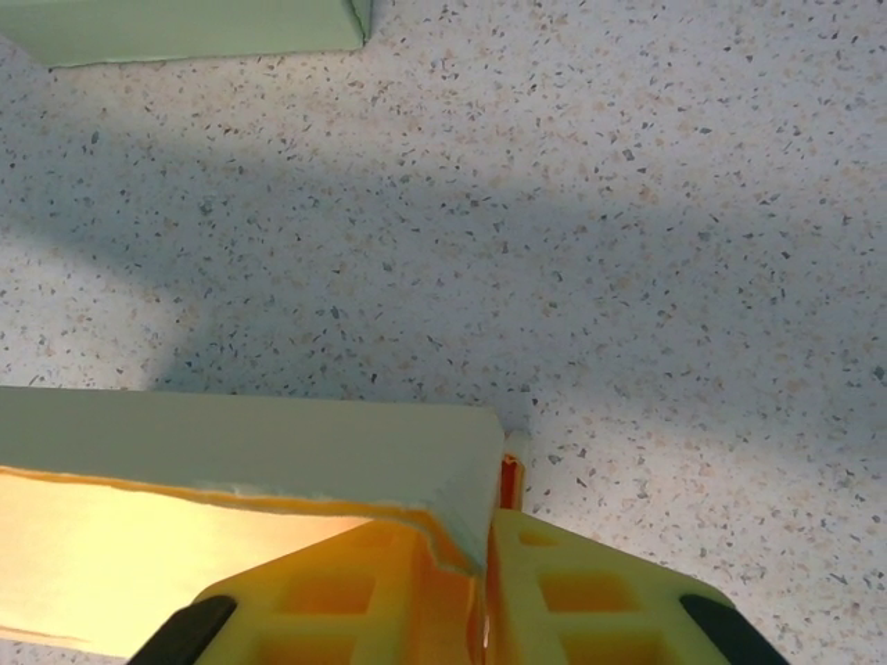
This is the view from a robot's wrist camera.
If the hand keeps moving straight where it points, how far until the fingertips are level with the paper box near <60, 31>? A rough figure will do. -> 7 in
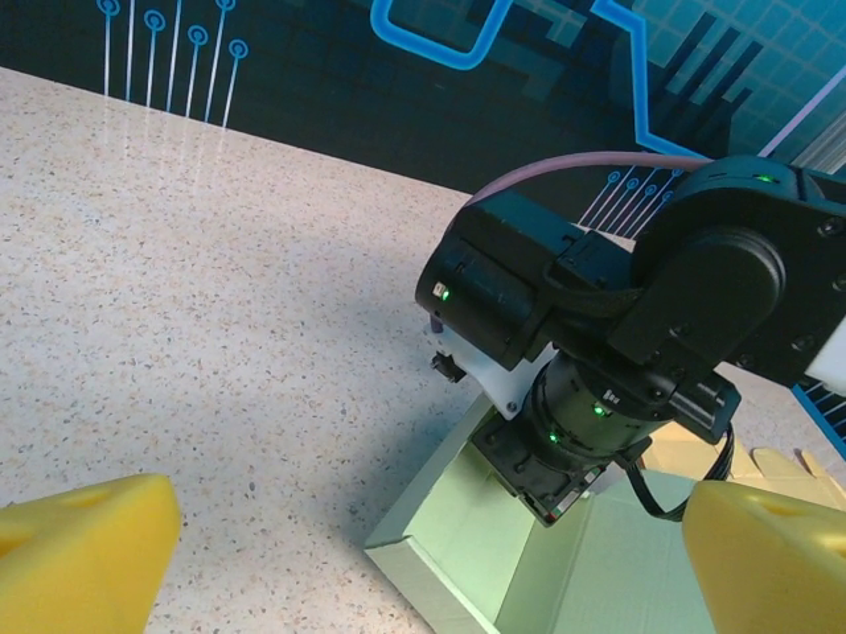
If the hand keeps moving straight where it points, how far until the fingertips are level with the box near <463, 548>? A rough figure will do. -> 6 in
